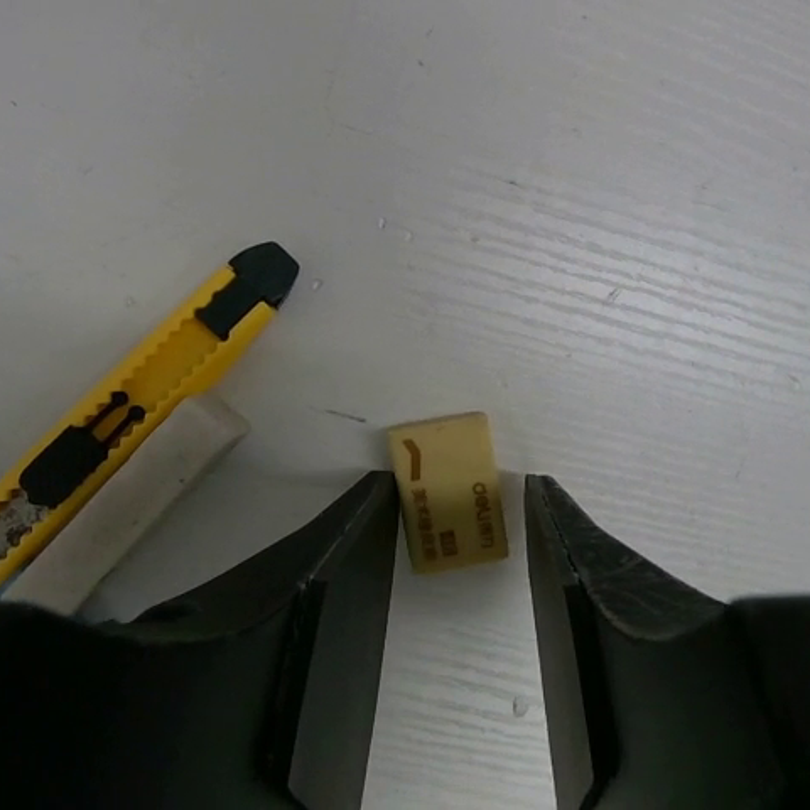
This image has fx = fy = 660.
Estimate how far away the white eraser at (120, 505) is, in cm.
13.0
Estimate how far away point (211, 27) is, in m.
0.139
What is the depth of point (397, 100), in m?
0.145
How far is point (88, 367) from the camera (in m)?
0.141
